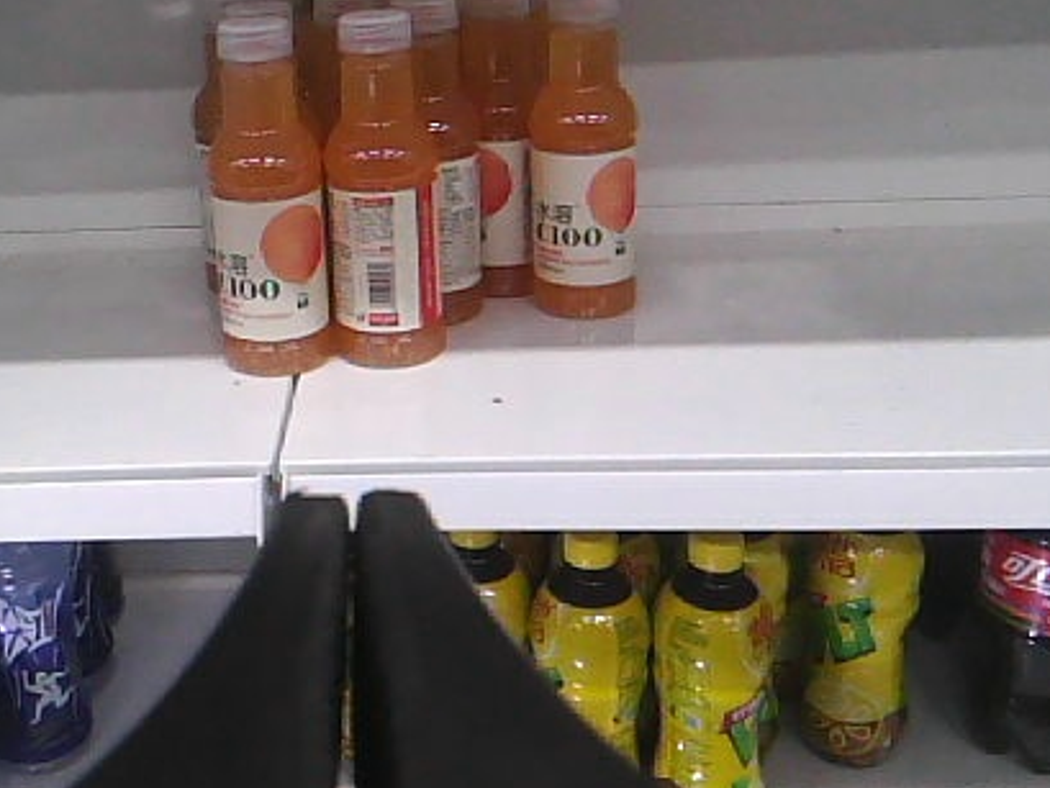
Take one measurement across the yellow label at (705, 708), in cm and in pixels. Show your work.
True span ≈ 5.3 cm
Edges: (663, 708), (761, 708)
Span in the image = 761 − 663 = 98 px
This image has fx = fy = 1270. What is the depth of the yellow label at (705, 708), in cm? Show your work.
Depth = focal length × true span ÷ span in the image = 1270 × 5.3 ÷ 98 = 68.7 cm
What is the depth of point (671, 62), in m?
0.882
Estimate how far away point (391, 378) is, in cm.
70.6
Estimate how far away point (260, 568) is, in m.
0.100
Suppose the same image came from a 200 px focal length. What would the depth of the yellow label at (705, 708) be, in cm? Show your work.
Depth = focal length × true span ÷ span in the image = 200 × 5.3 ÷ 98 = 10.8 cm
